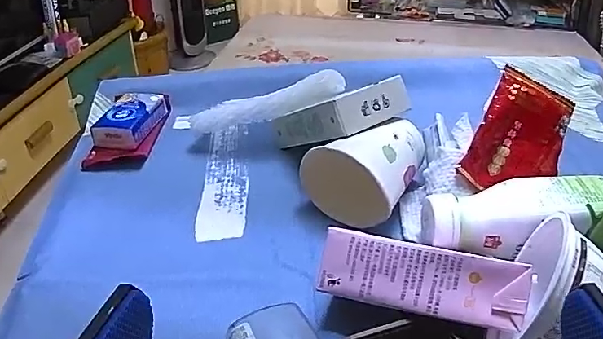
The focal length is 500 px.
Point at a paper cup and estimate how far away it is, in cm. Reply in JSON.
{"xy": [355, 178], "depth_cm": 36.2}
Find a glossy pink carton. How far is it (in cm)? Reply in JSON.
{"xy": [433, 281], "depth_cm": 27.2}
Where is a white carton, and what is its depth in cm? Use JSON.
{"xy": [342, 116], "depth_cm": 38.7}
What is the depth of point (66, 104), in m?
1.699
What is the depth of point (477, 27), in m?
2.467
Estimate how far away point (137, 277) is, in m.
0.334
